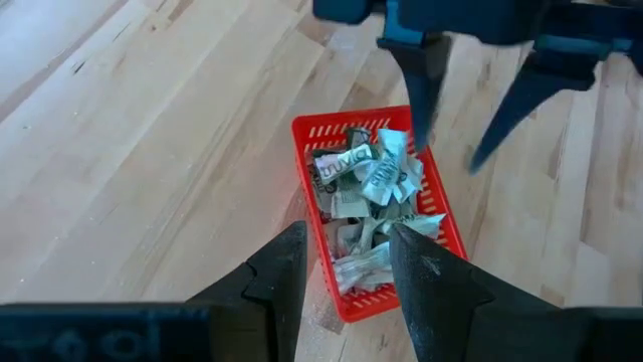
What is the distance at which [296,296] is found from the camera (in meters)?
0.086

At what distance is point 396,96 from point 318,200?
0.532 feet

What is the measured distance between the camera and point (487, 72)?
406mm

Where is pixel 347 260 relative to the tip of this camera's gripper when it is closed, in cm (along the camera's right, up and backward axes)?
(0.8, -4.1, -14.8)

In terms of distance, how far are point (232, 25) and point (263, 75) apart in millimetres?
63

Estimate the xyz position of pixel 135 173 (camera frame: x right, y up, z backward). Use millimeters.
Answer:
(-153, 9, -262)

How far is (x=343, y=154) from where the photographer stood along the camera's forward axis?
27.0 cm

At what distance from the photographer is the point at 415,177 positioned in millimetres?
269

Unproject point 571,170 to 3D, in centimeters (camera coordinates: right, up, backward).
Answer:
(30.3, 1.7, -39.5)

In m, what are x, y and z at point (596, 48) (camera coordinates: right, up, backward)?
(0.119, 0.059, -0.141)

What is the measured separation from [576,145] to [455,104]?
178 millimetres

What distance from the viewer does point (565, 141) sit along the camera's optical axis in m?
0.407

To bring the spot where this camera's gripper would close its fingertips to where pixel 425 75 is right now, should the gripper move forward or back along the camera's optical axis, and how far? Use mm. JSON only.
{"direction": "forward", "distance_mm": 80}

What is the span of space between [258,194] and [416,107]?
151mm

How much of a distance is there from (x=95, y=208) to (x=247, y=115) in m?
0.144

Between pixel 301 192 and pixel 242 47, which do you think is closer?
pixel 301 192

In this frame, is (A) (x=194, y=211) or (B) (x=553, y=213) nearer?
(A) (x=194, y=211)

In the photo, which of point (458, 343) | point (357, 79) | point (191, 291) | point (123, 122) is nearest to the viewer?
point (458, 343)

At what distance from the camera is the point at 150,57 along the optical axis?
292mm

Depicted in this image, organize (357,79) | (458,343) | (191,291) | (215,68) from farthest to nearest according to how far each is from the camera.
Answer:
(357,79)
(215,68)
(191,291)
(458,343)

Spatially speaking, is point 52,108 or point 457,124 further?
point 457,124

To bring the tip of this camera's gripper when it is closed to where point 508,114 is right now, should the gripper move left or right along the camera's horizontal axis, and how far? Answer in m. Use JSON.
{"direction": "right", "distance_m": 0.092}

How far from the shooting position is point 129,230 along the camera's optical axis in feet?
0.816

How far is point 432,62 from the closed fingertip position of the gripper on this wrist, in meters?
0.132

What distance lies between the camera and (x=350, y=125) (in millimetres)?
277

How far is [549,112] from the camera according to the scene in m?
0.415

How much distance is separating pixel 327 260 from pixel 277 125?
141 mm
